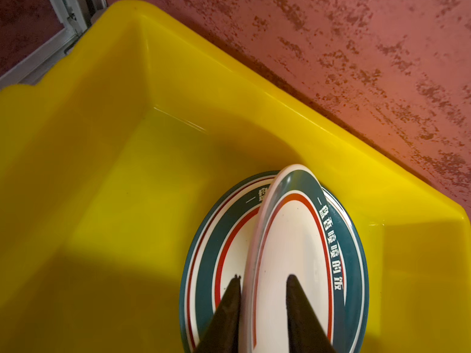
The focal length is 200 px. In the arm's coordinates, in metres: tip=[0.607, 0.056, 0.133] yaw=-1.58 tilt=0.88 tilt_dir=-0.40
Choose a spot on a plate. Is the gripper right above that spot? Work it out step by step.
Plate: at (221, 243)
Where the gripper would land: (217, 269)
Error right in the picture ≈ 0.002 m
Error up in the picture ≈ 0.019 m
Picture right, in the arm's axes = (cos(yaw), sin(yaw)) = (cos(-1.58), sin(-1.58)) = (-0.009, -1.000)
Picture up, in the arm's axes = (-sin(yaw), cos(yaw)) = (1.000, -0.009)
Move = error right * picture right + error up * picture up = 0.002 * (-0.009, -1.000) + 0.019 * (1.000, -0.009) = (0.019, -0.002) m
Goal = tip + move = (0.607, 0.056) + (0.019, -0.002) = (0.626, 0.054) m
Distance to move = sqrt(0.019^2 + (-0.002)^2) = 0.019 m
Lined up (within 0.02 m)? 0.019 < 0.02, so yes
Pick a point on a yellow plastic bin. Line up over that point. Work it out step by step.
Yellow plastic bin: at (112, 151)
Where the gripper would land: (217, 269)
Error right in the picture ≈ -0.091 m
Error up in the picture ≈ 0.085 m
Picture right, in the arm's axes = (cos(yaw), sin(yaw)) = (cos(-1.58), sin(-1.58)) = (-0.009, -1.000)
Picture up, in the arm's axes = (-sin(yaw), cos(yaw)) = (1.000, -0.009)
Move = error right * picture right + error up * picture up = -0.091 * (-0.009, -1.000) + 0.085 * (1.000, -0.009) = (0.086, 0.090) m
Goal = tip + move = (0.607, 0.056) + (0.086, 0.090) = (0.693, 0.146) m
Distance to move = sqrt(0.086^2 + 0.090^2) = 0.124 m
Lined up before the move (within 0.02 m)? 0.124 >= 0.02, so no
